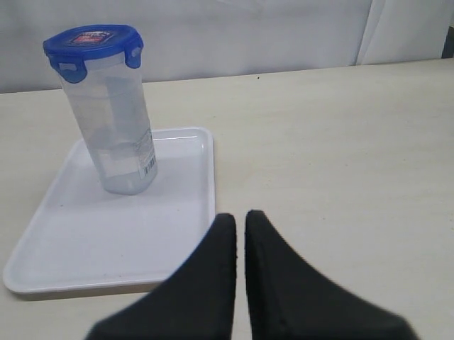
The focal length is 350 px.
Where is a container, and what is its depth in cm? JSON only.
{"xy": [95, 58], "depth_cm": 30.5}
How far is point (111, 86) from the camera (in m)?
0.330
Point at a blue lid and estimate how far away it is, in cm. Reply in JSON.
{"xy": [76, 45], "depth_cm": 31.0}
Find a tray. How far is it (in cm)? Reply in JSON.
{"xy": [90, 237], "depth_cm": 36.7}
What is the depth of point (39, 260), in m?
0.345
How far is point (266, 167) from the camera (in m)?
0.451
